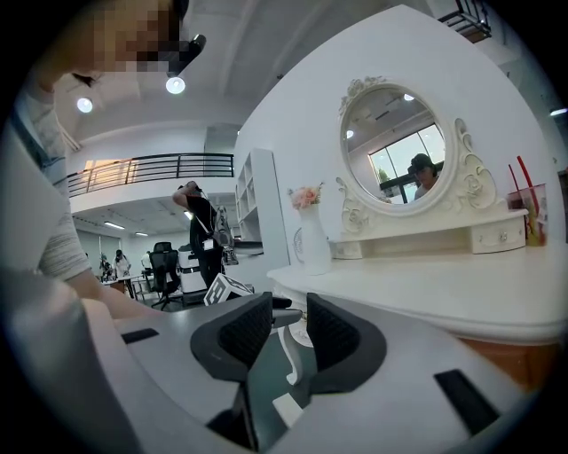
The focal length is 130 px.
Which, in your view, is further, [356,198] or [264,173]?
[264,173]

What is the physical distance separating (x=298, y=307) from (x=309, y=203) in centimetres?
33.1

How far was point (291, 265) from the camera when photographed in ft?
2.039

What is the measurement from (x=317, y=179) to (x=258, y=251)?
89.9 centimetres

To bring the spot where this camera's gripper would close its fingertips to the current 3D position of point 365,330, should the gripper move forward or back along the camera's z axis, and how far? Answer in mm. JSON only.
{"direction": "back", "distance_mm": 55}

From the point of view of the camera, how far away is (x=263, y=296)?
10.0cm

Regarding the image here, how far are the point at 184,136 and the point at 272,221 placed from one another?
4.380 meters

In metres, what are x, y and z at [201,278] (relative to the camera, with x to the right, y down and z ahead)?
(-1.477, 0.913, 2.027)

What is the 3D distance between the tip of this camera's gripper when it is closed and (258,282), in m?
1.166

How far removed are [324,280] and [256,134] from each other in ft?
7.039

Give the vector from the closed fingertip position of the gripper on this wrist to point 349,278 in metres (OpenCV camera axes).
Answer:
(0.183, 0.092, 0.230)

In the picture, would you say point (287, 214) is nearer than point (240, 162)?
Yes

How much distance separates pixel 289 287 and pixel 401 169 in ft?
2.059

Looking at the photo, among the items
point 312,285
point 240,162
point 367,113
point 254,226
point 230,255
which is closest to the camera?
point 312,285

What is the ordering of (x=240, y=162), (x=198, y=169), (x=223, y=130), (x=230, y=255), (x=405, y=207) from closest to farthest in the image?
(x=405, y=207), (x=230, y=255), (x=240, y=162), (x=198, y=169), (x=223, y=130)

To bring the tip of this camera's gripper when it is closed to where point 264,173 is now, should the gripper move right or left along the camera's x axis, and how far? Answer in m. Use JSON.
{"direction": "left", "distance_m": 0.202}

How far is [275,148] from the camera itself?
1271 millimetres

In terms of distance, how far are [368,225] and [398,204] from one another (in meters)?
0.158

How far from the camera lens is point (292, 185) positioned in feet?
3.547

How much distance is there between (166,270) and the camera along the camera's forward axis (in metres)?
1.680

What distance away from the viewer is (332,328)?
0.069m

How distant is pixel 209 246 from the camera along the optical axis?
3.430 feet

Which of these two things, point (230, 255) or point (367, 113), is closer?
point (367, 113)

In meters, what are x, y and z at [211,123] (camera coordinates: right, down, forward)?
(-2.355, -3.286, 3.323)

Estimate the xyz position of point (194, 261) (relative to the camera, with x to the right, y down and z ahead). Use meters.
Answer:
(-1.565, 0.595, 2.016)

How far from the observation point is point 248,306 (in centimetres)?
8.4

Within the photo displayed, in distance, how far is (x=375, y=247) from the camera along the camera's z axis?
19.47 inches
